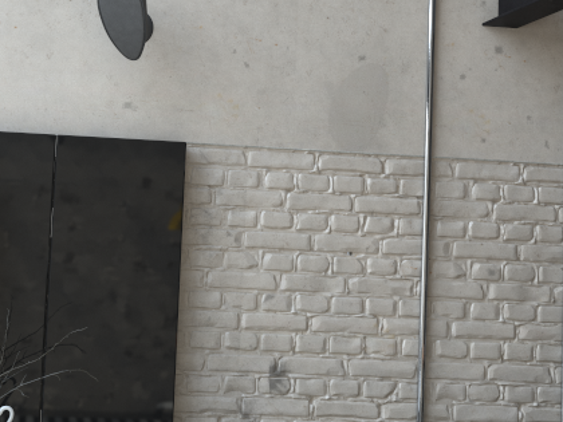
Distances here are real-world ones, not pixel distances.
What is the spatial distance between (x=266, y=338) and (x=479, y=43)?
56.3 inches

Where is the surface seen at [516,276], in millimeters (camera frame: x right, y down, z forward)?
(908, 251, 4756)

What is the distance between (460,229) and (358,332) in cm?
57

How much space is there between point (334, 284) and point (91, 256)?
944 mm

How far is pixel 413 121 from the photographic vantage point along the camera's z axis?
4674 mm

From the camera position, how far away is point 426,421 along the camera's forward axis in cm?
467

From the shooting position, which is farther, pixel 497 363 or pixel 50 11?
pixel 497 363

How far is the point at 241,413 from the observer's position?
14.8ft

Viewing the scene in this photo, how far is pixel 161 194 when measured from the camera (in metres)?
4.38

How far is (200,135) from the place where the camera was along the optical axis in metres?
4.50

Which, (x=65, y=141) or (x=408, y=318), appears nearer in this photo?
(x=65, y=141)

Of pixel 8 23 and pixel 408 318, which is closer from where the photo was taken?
pixel 8 23

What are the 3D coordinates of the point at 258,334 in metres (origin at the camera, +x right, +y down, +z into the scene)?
(-0.09, 0.46, 4.55)

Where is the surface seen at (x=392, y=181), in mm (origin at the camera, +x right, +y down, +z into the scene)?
(424, -117, 4655)

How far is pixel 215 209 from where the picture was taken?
14.8 ft

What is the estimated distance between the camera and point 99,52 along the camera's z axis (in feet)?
14.5

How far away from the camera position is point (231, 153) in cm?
453

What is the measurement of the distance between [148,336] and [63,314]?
0.32 meters

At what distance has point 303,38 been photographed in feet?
15.1

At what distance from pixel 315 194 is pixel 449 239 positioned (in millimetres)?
557

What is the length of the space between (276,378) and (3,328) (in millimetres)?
1047
